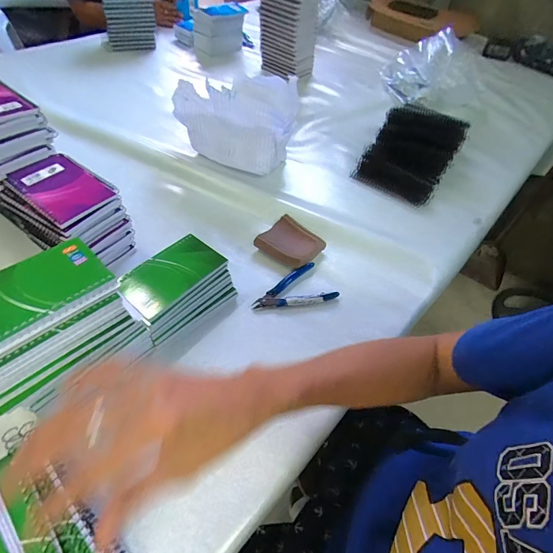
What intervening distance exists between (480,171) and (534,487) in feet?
2.378

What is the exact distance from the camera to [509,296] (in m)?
1.704

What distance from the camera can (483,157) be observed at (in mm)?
769

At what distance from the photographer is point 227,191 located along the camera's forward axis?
0.633 metres

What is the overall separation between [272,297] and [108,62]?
1.006 m

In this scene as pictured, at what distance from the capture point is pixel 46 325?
0.950 ft

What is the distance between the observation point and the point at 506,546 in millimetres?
209

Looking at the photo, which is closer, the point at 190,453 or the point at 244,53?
the point at 190,453

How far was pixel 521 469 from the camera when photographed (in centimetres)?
22.2

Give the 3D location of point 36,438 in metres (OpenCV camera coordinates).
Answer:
(-0.150, 0.101, 0.210)

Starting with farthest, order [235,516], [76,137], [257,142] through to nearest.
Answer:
[76,137] → [257,142] → [235,516]

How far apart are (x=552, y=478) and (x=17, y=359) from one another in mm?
401

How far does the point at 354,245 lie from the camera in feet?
1.851

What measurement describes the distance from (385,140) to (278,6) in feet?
1.682

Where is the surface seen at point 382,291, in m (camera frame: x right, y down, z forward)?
(0.161, 0.022, 0.509)

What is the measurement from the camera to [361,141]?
79.2 cm

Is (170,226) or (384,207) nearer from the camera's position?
(170,226)

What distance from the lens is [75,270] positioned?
326mm

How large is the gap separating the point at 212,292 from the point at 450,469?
327 millimetres

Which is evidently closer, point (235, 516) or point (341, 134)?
point (235, 516)

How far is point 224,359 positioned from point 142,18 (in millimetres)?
1095

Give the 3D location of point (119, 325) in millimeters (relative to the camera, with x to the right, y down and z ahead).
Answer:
(-159, 50, 340)

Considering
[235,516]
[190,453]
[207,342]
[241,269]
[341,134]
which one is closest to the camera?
[190,453]
